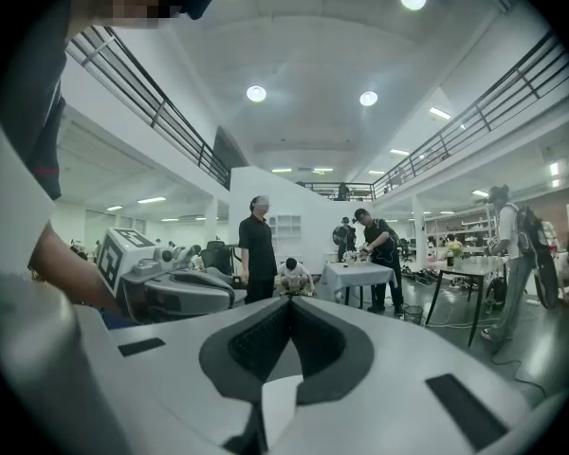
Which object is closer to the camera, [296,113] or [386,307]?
[386,307]

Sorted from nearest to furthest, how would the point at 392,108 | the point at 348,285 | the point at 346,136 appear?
the point at 348,285
the point at 392,108
the point at 346,136

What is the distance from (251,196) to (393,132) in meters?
6.78

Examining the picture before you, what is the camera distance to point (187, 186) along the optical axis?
125.78 inches

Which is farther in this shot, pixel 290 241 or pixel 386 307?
pixel 290 241

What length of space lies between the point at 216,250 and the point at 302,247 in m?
2.79

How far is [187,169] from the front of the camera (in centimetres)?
288.1

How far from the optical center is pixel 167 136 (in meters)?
2.34

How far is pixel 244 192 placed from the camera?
15.711 feet

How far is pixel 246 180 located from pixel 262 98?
9.154 ft

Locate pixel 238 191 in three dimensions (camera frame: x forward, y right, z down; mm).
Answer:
(4800, -1614, -1240)

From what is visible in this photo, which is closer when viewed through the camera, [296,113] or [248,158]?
[296,113]

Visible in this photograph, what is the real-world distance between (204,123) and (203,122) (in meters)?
0.05

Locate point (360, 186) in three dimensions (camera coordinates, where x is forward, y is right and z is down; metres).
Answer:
(6.695, 3.961, -2.141)

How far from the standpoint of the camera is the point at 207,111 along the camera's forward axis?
358.5 centimetres

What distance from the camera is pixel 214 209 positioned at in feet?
13.25

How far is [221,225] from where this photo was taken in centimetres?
700.0

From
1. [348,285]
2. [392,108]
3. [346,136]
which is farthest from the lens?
[346,136]

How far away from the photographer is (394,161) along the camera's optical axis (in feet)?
22.79

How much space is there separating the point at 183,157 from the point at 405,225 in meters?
11.46

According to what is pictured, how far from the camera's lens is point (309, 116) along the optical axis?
4773 millimetres

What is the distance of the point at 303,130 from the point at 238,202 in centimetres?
430.4

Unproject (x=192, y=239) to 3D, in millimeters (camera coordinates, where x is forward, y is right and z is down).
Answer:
(6792, -4858, 637)
